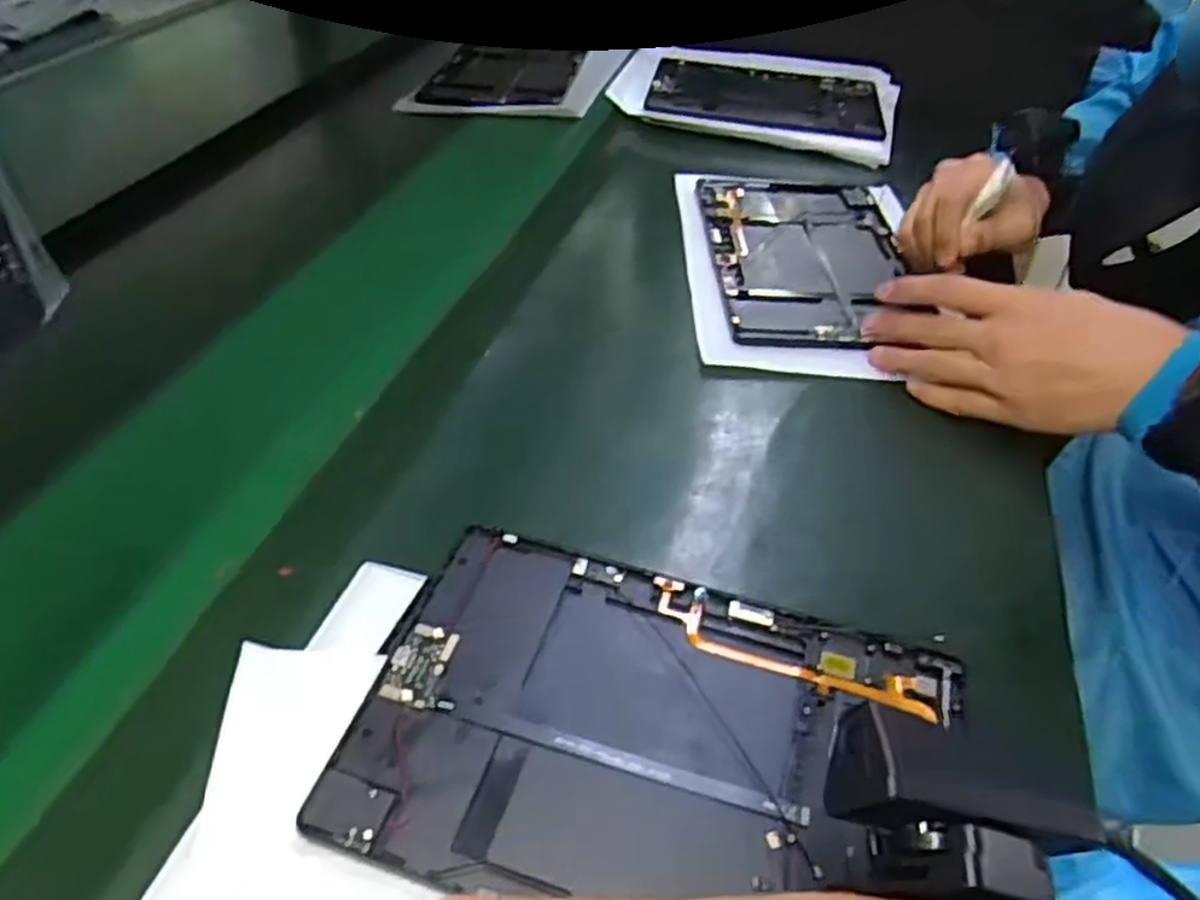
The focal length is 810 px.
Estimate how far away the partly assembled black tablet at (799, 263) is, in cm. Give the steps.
Opposite edges: (713, 267), (903, 267)
Actual span ≈ 14.9 cm
Span in the image = 903 - 713 = 190 px
Distance from the camera = focal length * actual span / span in the image = 810 * 14.9 / 190 = 63.5 cm
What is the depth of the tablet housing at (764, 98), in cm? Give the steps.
Opposite edges: (651, 85), (882, 112)
Actual span ≈ 24.4 cm
Span in the image = sqrt((882 - 651)^2 + (112 - 85)^2) = 233 px
Distance from the camera = focal length * actual span / span in the image = 810 * 24.4 / 233 = 84.8 cm
